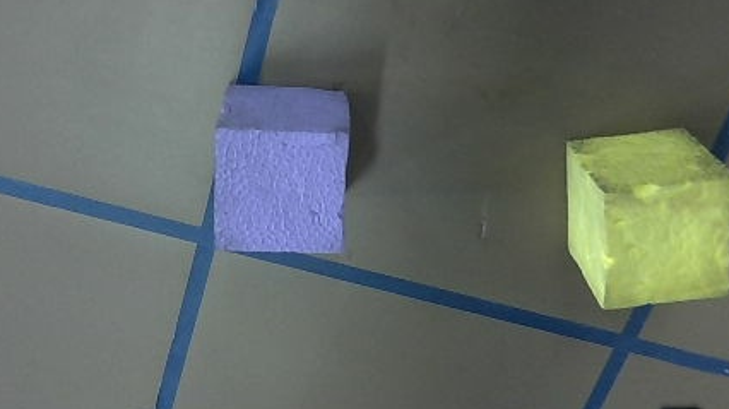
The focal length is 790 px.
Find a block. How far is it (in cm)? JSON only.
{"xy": [649, 194], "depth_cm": 34.8}
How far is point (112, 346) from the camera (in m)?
0.445
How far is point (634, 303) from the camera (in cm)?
36.6
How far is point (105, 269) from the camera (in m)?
0.427
